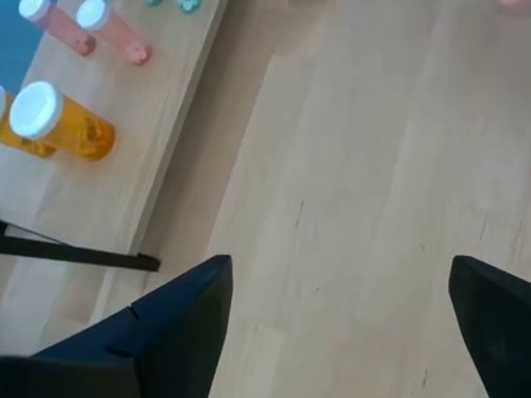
Under 30 inches from my fingertips to the white cap at x=38, y=101?
A. Yes B. No
A. Yes
